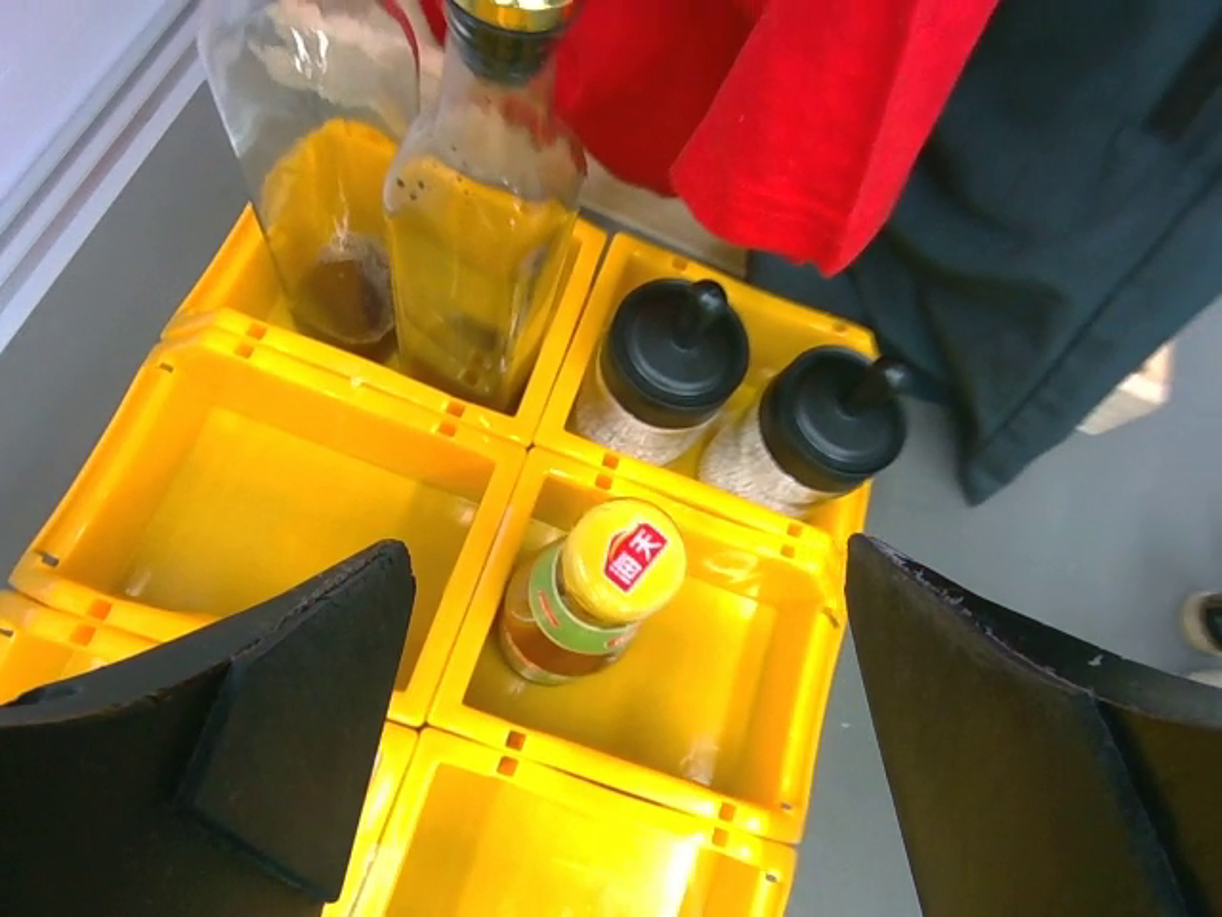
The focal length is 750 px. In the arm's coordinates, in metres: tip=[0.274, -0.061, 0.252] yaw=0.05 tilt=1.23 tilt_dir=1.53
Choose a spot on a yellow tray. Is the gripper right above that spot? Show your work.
Yellow tray: pixel (493, 831)
Where the gripper would land: (572, 604)
Offset right in the image ≈ -0.004 m
Offset up in the image ≈ -0.077 m
Image right, in the arm's axes = (cos(yaw), sin(yaw)) = (cos(0.05), sin(0.05)) = (0.999, 0.050)
Image up, in the arm's axes = (-sin(yaw), cos(yaw)) = (-0.050, 0.999)
Move = offset right × image right + offset up × image up = -0.004 × (0.999, 0.050) + (-0.077) × (-0.050, 0.999) = (0.000, -0.077) m
Goal = tip + move = (0.274, -0.061) + (0.000, -0.077) = (0.274, -0.138) m
Distance to move = √(0.000² + (-0.077)²) = 0.077 m
Lined up (within 0.02 m)? 0.077 ≥ 0.02, so no
